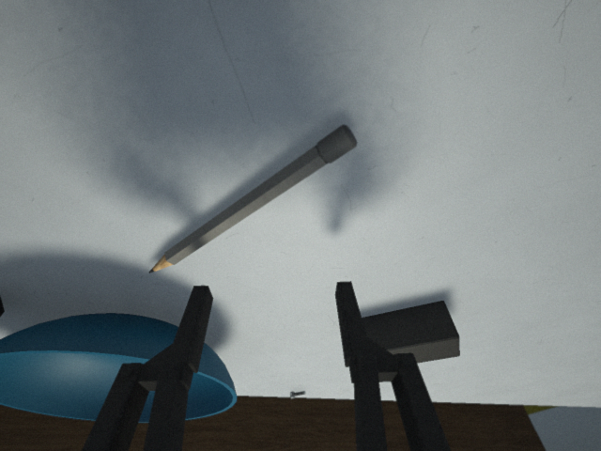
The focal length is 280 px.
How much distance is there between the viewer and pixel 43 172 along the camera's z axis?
117 mm

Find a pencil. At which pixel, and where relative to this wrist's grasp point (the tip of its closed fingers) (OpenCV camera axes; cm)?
(263, 194), offset (-0.2, -4.5, -2.0)

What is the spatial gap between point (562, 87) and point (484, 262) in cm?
10.4

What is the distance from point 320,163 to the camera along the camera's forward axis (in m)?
0.108

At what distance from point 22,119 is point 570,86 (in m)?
0.196

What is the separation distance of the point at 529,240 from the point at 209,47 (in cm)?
18.4

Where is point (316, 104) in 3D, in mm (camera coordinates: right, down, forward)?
(6, -43, 101)

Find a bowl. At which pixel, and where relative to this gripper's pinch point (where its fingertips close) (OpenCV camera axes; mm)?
(93, 374), offset (-168, 99, 108)

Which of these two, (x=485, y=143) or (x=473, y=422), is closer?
(x=485, y=143)

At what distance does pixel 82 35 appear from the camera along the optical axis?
0.275 ft

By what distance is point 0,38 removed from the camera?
3.30 inches

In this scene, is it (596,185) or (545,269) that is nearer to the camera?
(596,185)

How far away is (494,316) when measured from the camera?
0.736ft

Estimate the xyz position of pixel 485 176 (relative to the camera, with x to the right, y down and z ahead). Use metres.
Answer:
(0.083, -0.022, 0.126)

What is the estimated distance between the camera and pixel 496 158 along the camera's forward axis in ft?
0.391

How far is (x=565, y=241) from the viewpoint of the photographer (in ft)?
0.525

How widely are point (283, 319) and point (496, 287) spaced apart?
0.153 meters

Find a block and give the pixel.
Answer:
[416,332]

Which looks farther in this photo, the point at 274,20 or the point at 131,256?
the point at 131,256

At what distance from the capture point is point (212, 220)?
0.132 meters
